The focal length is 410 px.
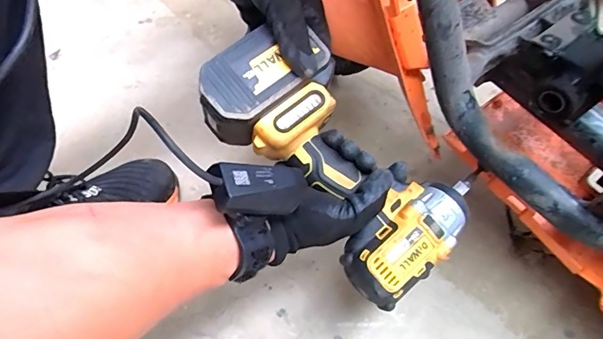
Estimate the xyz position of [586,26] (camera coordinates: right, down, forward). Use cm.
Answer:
(26.1, -13.0, 37.8)

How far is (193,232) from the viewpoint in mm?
268

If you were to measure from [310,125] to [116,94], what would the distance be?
1.528 feet

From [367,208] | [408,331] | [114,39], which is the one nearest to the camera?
[367,208]

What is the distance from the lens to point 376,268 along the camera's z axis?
0.341 m

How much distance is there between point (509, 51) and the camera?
382 millimetres

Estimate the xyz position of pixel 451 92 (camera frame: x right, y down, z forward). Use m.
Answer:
(0.132, -0.068, 0.363)

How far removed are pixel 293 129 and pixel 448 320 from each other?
26.7 centimetres

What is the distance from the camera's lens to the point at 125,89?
70.2 centimetres

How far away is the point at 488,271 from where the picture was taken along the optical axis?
1.550 ft

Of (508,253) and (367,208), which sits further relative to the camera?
(508,253)

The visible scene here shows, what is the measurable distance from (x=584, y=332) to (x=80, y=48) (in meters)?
0.896

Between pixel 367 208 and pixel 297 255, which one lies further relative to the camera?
pixel 297 255

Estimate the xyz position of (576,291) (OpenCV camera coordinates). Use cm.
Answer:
(30.0, 13.3, 45.1)

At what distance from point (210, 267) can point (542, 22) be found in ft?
1.215

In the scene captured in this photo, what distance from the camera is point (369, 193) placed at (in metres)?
0.344

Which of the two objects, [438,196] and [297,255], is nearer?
[438,196]

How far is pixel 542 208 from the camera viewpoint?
0.352m

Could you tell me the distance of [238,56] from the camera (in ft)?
1.173

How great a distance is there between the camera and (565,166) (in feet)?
1.448

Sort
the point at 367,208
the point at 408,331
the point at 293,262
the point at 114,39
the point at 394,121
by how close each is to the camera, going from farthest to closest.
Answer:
1. the point at 114,39
2. the point at 394,121
3. the point at 293,262
4. the point at 408,331
5. the point at 367,208

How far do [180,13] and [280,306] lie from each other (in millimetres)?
690

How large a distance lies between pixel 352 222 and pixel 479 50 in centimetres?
19.2
